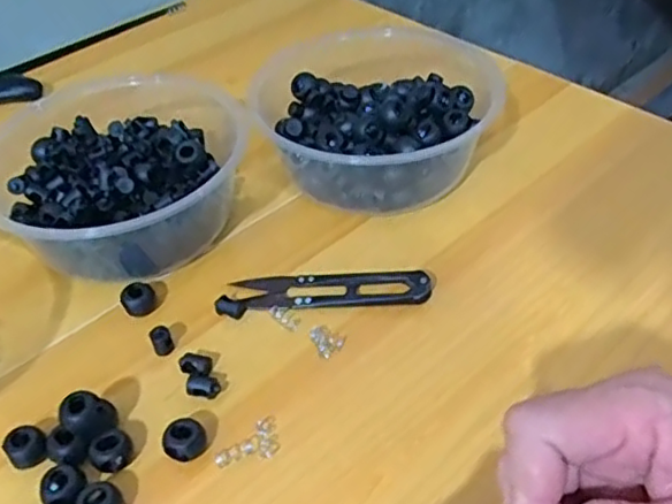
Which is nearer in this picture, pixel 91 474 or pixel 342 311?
pixel 91 474

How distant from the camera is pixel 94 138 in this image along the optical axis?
0.42m

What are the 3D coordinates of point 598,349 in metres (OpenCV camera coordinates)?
(0.121, 0.045, 0.325)

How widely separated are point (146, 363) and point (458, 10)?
2.246 ft

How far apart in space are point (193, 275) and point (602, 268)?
21.0cm

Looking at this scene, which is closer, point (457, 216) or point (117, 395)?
point (117, 395)

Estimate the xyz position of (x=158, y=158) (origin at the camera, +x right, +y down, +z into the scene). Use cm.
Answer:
(-10.5, -5.5, 41.7)

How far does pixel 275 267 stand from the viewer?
0.37 meters

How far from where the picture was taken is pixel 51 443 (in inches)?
11.60

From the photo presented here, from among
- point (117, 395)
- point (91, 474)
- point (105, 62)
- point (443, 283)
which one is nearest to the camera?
point (91, 474)

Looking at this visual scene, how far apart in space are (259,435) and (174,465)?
0.04 metres

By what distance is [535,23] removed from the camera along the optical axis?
1.01 m

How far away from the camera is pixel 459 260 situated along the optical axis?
367 mm

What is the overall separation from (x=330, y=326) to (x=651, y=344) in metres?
0.15

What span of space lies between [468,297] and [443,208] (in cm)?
6.6

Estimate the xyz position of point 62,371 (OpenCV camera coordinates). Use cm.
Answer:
(-12.9, 5.6, 33.3)

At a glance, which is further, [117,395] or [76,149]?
[76,149]

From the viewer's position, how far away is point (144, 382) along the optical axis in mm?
325

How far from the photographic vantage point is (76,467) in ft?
0.94

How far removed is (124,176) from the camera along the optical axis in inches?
15.43

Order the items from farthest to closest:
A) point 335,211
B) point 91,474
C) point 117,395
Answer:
point 335,211, point 117,395, point 91,474

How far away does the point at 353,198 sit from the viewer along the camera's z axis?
39.0 cm

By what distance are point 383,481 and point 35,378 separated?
17.1cm
